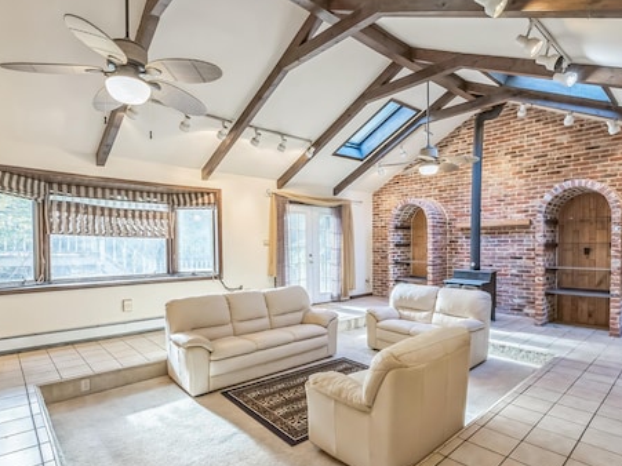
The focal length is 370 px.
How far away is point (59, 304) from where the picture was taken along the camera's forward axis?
4.68 m

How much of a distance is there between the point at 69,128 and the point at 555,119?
681cm

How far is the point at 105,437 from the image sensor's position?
2.74 m

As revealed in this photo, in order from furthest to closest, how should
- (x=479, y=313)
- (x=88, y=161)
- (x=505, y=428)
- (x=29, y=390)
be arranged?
(x=88, y=161) → (x=479, y=313) → (x=29, y=390) → (x=505, y=428)

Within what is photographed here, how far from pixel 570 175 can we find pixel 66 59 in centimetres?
652

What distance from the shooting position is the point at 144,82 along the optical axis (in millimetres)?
2452

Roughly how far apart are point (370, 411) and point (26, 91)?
4416 mm

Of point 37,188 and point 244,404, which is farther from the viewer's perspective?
point 37,188

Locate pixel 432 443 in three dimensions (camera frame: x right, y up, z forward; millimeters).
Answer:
(770, -1329, 2292)

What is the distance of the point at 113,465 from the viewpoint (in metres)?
2.41

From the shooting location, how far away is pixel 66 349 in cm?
450

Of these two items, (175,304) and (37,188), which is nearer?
(175,304)

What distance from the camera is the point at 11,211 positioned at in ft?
15.1

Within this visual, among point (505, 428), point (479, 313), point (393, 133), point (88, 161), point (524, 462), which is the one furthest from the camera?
point (393, 133)

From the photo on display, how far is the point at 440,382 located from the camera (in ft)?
7.50

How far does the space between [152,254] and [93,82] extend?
104 inches

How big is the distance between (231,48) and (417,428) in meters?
3.87

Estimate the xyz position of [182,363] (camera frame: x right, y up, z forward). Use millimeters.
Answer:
(-1194, -1224, 3482)

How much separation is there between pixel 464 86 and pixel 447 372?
4616 mm

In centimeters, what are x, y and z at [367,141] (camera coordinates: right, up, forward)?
(111, 178, 719)

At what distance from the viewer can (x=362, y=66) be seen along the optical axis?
488cm

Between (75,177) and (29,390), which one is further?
(75,177)

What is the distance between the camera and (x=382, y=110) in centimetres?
638
